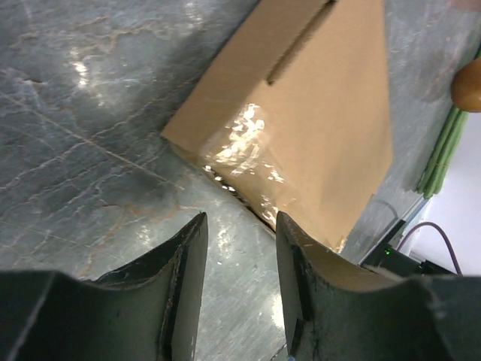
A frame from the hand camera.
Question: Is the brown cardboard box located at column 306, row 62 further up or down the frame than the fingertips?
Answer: up

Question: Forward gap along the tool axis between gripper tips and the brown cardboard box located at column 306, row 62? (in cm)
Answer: about 3.8 centimetres

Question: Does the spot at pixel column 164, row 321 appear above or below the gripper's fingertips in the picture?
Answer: below

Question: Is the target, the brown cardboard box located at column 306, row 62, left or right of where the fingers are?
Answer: right

